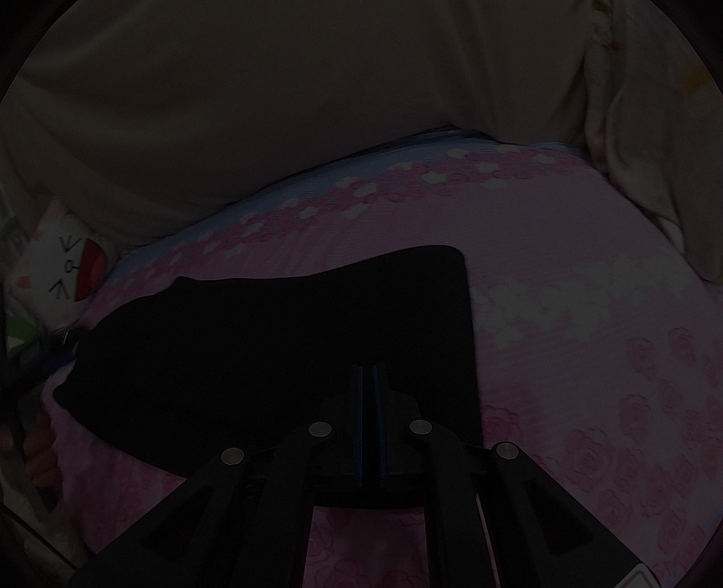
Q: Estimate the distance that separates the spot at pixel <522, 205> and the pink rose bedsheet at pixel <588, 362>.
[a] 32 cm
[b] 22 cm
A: b
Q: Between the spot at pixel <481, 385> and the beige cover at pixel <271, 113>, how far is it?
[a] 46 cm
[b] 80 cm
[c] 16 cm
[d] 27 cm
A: a
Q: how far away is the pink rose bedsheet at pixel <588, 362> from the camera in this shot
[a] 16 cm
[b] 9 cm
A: a
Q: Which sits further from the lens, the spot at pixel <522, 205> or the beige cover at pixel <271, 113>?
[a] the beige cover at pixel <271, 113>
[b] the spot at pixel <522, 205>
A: a
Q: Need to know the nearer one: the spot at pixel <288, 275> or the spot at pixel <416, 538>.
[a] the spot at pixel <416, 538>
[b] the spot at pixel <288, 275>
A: a
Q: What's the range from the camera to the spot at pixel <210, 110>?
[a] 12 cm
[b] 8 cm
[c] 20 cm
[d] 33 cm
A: d
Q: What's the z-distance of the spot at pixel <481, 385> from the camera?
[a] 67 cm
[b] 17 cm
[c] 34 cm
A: b
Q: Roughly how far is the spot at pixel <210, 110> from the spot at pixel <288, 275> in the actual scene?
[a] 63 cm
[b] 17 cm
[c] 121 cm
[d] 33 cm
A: d
